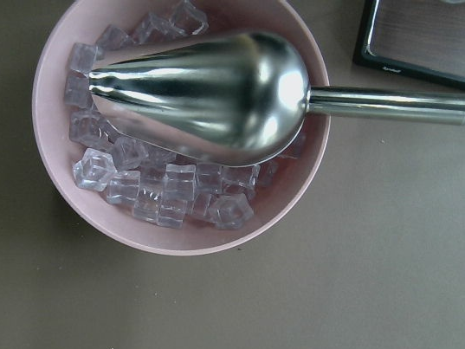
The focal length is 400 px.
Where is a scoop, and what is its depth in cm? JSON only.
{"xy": [227, 100], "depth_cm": 25.4}
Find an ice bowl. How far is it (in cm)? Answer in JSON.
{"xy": [87, 19], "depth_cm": 27.9}
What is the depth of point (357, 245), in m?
0.37
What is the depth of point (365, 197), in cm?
36.8
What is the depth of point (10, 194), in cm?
36.2
